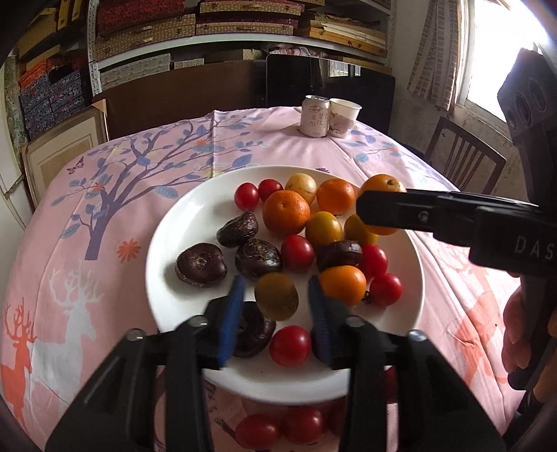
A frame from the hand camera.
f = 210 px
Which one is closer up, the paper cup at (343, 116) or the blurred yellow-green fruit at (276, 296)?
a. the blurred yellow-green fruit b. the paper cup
a. the blurred yellow-green fruit
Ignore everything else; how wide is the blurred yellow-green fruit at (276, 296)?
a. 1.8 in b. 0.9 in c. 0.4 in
b. 0.9 in
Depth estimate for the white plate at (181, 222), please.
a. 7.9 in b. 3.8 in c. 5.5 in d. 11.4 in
a. 7.9 in
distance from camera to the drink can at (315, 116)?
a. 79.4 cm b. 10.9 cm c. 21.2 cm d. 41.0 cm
d. 41.0 cm
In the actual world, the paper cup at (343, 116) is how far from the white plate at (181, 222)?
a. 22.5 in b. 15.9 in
b. 15.9 in
